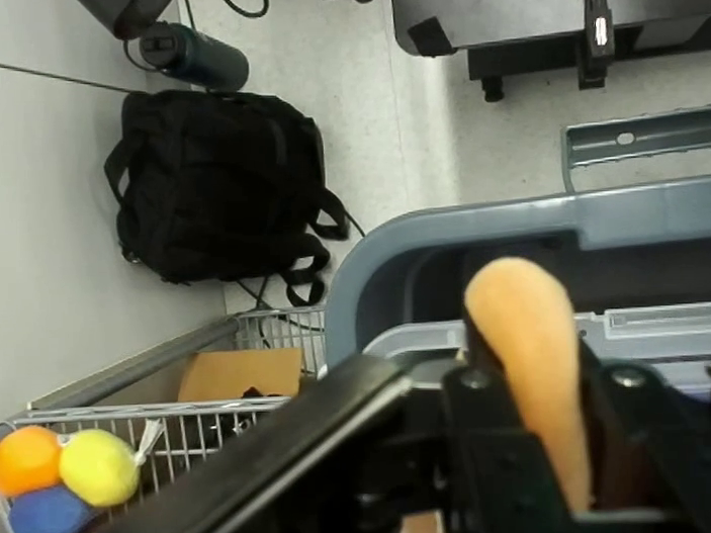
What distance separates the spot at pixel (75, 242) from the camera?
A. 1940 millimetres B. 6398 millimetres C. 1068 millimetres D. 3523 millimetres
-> C.
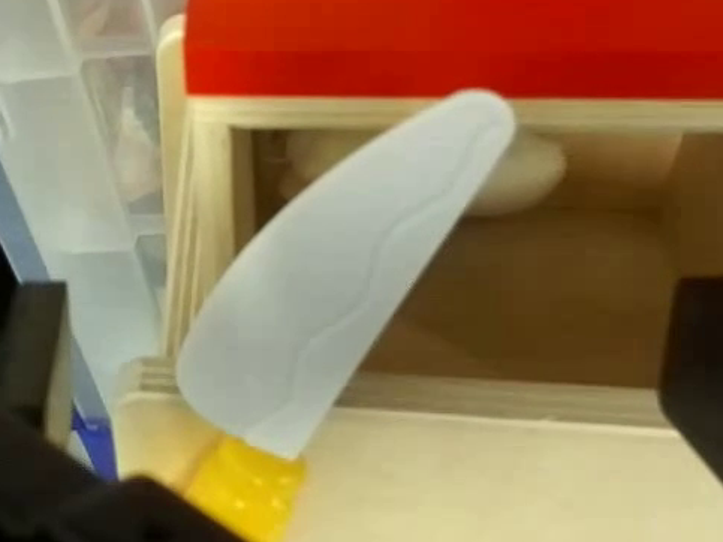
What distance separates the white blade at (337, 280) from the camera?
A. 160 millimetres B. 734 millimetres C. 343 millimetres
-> A.
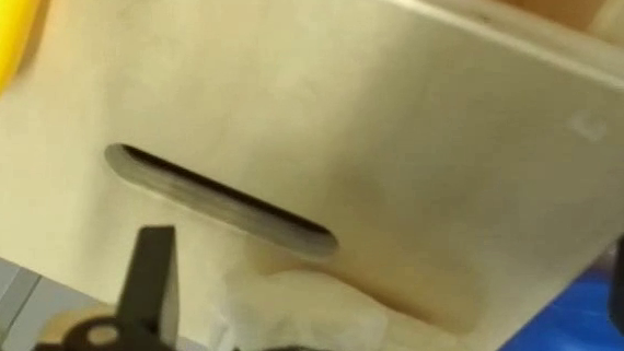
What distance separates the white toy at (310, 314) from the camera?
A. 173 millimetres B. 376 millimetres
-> A.
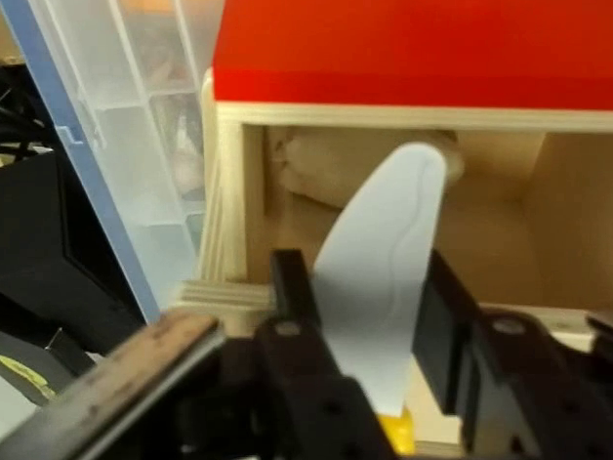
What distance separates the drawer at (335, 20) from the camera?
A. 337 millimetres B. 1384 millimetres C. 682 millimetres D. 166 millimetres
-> D.
